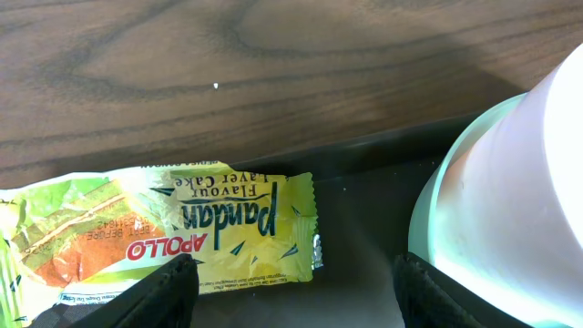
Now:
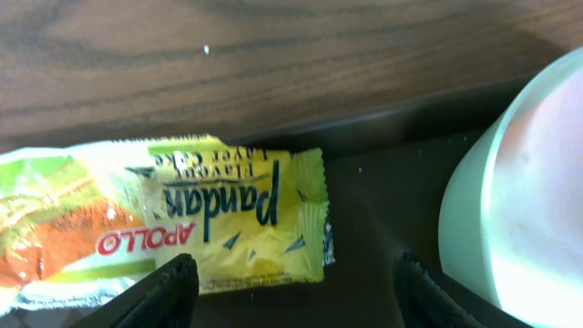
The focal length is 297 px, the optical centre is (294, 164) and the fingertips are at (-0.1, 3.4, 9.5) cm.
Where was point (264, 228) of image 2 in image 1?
[264, 238]
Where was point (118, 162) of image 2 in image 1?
[145, 183]
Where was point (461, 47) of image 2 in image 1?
[432, 85]
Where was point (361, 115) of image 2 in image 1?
[346, 144]
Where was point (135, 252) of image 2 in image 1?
[157, 258]
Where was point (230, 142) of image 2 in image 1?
[237, 167]
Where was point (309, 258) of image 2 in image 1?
[301, 262]
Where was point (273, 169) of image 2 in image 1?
[272, 189]
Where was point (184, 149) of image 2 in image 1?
[199, 173]
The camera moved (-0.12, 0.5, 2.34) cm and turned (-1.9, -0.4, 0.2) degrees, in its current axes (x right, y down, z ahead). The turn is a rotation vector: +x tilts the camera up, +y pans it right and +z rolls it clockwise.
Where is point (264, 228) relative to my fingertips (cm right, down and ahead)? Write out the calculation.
In image 1: (264, 238)
Lens distortion: small
With the camera's turn undone = (264, 238) rotated by (1.9, 0.4, -0.2) degrees = (267, 228)
Shift in x = 267 - 264 = 3 px, too small to triangulate
Depth by eye ≈ 11.0 cm
Right of the camera = (x - centre x) × depth / focal length = (264 - 294) × 11.0 / 297 = -1.1 cm
Down from the camera = (y - centre y) × depth / focal length = (228 - 164) × 11.0 / 297 = 2.4 cm
Offset = (right, down, depth) - fingertips = (-1.1, 2.4, 11.0) - (-0.1, 3.4, 9.5) = (-1.0, -1.0, 1.5) cm
Between the fingers? no
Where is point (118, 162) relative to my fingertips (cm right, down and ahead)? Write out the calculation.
In image 1: (145, 183)
Lens distortion: small
With the camera's turn undone = (145, 183) rotated by (1.9, 0.4, -0.2) degrees = (148, 174)
Shift in x = 148 - 118 = 30 px
Pixels from centre = 148 - 294 = -146 px
Depth = (focal length × move right - pixels from centre × move ahead) / shift = (297 × (-0.12) - (-146) × 2.34) / 30 = (-35.64 - (-341.64)) / 30 = 306 / 30 = 10.2 cm
Right of the camera = (x - centre x) × depth / focal length = (118 - 294) × 10.2 / 297 = -6.0 cm
Down from the camera = (y - centre y) × depth / focal length = (162 - 164) × 10.2 / 297 = -0.1 cm
Offset = (right, down, depth) - fingertips = (-6.0, -0.1, 10.2) - (-0.1, 3.4, 9.5) = (-5.9, -3.5, 0.7) cm
Between the fingers? no
